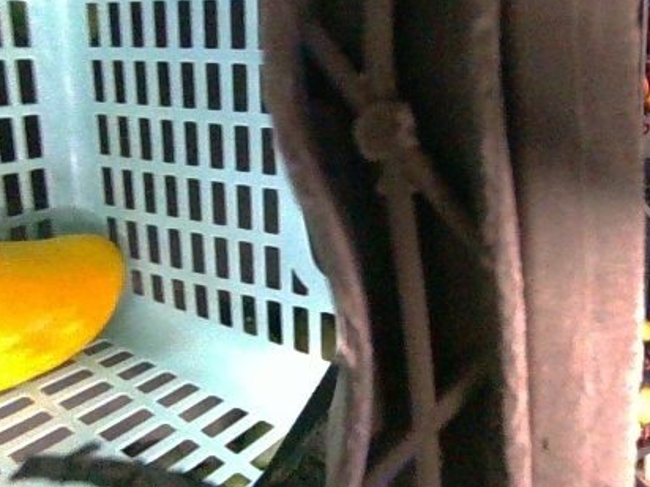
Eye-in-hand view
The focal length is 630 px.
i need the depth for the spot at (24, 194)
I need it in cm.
It's roughly 31.9 cm from the lens.
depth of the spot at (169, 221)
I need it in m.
Its depth is about 0.319 m.
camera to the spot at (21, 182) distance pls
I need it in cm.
About 31.7 cm from the camera.
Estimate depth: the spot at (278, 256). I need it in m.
It's about 0.293 m away.
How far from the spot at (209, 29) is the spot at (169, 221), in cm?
It comes to 9.7 cm.
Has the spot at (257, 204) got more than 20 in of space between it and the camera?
no
